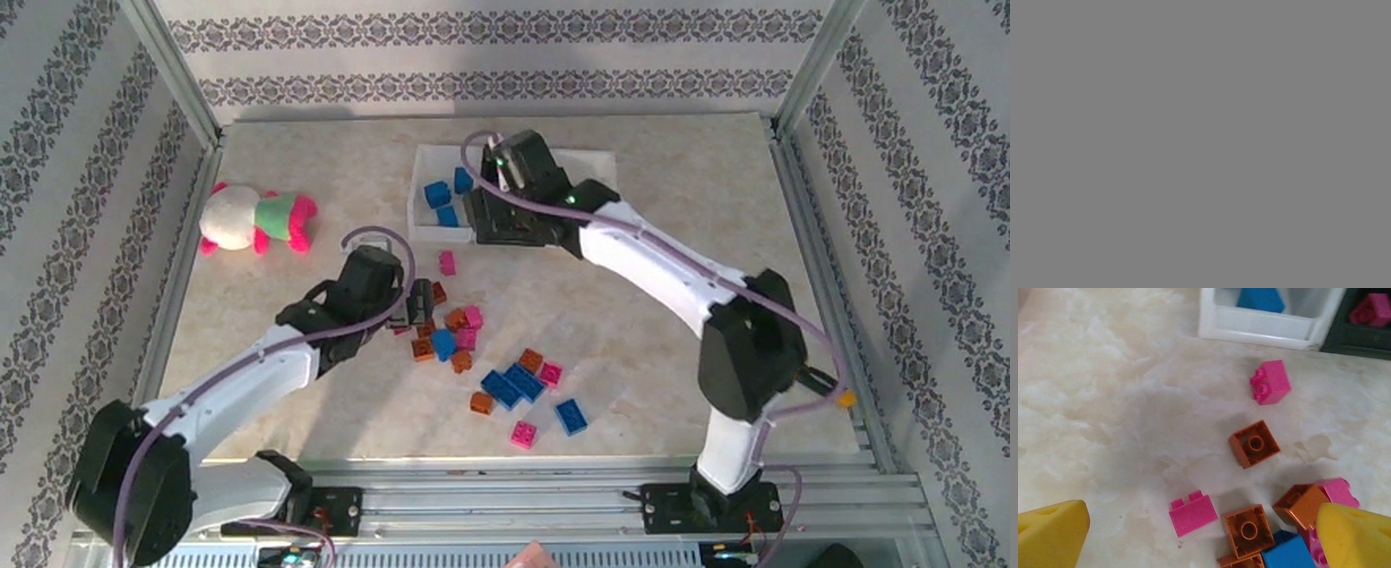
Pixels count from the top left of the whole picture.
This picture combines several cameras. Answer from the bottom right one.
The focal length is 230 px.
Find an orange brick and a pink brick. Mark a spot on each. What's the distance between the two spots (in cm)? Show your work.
Orange brick: at (1248, 528), depth ≈ 18.1 cm
Pink brick: at (1193, 513), depth ≈ 17.1 cm
Offset across the image ≈ 4.6 cm
Depth offset = 18.1 − 17.1 = 1.0 cm
Total distance = √(offset across the image² + depth offset²) = √(4.6² + 1.0²) = 4.7 cm
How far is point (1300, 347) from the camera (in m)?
0.223
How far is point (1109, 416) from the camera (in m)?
0.210
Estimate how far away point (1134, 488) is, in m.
0.195
